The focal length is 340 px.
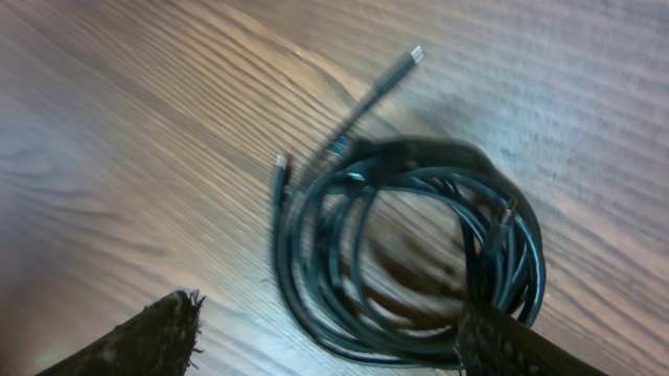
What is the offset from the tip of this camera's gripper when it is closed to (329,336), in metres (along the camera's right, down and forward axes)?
(-0.001, 0.057, 0.111)

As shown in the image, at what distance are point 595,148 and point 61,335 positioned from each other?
0.390m

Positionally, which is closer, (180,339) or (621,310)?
(180,339)

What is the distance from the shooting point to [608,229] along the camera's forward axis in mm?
162

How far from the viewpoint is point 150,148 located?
0.762 feet

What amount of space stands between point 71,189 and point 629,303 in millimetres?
359

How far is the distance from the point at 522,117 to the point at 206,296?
0.721 ft

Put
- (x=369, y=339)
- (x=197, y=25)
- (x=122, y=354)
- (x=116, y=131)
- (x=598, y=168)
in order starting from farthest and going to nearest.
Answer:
(x=116, y=131), (x=197, y=25), (x=369, y=339), (x=598, y=168), (x=122, y=354)

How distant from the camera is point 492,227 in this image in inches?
6.57

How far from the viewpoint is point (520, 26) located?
0.165 metres

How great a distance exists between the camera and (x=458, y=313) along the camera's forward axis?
0.185m

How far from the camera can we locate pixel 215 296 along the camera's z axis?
0.747 ft

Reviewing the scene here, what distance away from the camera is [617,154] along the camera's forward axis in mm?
159

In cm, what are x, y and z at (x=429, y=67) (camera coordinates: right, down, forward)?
(5.2, -6.3, 17.9)

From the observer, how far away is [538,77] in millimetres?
165

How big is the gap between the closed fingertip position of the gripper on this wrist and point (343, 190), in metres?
0.102

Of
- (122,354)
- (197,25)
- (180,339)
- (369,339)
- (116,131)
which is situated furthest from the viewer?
(116,131)

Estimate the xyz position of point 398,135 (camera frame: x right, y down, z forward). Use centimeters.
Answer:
(3.7, -2.8, 18.6)

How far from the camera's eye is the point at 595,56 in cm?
15.8

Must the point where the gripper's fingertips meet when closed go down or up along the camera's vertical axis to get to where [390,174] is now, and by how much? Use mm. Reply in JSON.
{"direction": "up", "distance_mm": 41}

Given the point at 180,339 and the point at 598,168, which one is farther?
the point at 598,168

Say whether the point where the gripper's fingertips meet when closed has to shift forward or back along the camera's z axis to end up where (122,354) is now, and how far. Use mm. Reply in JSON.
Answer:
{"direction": "back", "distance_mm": 33}

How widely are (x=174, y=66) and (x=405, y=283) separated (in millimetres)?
200

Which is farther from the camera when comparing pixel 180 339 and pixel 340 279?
pixel 340 279

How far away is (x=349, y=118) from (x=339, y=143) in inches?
0.60

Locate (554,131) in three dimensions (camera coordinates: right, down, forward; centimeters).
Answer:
(10.9, -2.7, 16.5)

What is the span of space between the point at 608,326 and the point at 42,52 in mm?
402
